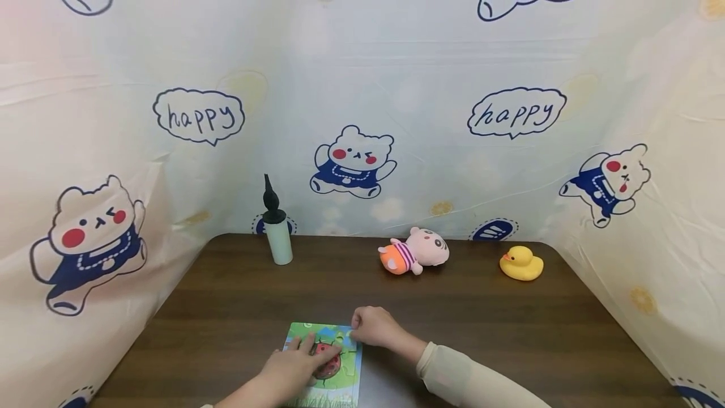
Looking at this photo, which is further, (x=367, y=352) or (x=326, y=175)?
(x=326, y=175)

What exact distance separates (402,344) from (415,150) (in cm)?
41.7

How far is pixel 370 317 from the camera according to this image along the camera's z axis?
468 millimetres

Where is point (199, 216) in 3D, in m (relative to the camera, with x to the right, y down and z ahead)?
(-0.451, 0.038, 0.695)

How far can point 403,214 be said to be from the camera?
72.8cm

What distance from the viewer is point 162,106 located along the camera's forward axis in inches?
19.54

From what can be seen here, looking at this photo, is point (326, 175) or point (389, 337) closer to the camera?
point (389, 337)

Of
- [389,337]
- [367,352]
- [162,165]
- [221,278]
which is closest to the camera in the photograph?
[389,337]

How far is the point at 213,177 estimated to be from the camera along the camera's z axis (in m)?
0.626

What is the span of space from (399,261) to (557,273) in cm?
45.1

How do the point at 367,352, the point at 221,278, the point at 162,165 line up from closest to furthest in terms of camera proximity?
the point at 367,352 → the point at 162,165 → the point at 221,278

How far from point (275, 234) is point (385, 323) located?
0.348 meters

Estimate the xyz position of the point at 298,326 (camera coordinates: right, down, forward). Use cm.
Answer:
(-15.2, 28.0, 54.7)

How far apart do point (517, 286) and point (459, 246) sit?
0.199m

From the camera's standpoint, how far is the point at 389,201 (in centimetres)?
69.8

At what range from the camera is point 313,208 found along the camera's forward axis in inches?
28.16

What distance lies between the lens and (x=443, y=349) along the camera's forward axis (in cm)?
40.0

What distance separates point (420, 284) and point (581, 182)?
0.501 metres

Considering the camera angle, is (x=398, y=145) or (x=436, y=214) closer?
(x=398, y=145)

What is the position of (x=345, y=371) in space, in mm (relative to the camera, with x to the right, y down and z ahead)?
(-49, 334, 478)

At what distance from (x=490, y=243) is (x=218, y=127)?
2.656 ft

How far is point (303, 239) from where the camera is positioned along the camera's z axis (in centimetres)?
78.4

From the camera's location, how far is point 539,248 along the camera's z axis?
799 mm
